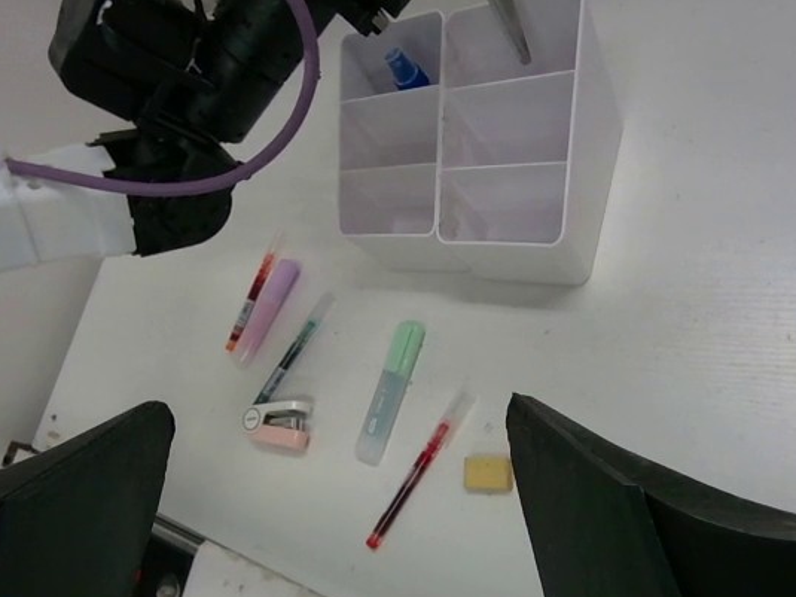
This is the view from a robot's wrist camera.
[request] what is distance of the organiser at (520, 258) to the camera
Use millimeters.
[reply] 416mm
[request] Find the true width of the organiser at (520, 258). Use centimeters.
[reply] 21.5cm
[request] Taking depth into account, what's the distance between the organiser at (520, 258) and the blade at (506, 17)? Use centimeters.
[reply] 15.9cm
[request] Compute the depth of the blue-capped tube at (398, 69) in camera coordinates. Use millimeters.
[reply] 431mm
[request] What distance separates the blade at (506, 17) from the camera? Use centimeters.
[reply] 38.4cm
